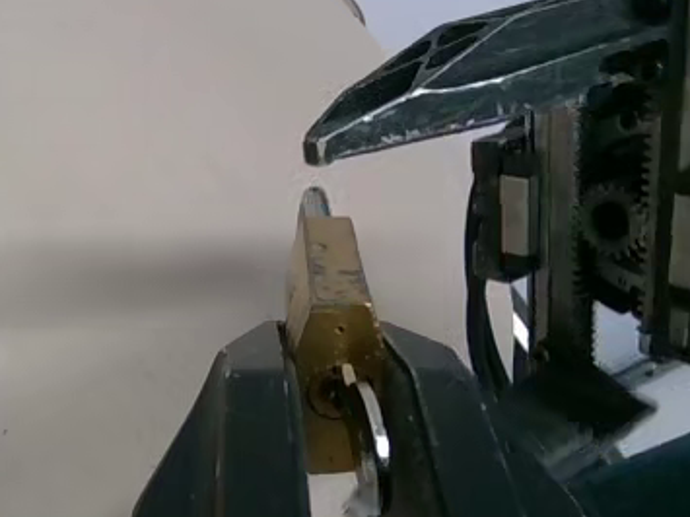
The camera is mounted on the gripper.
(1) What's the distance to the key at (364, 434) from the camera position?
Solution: 8.1cm
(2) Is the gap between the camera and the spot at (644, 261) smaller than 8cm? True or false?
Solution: false
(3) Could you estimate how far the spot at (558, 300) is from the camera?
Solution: 16.5cm
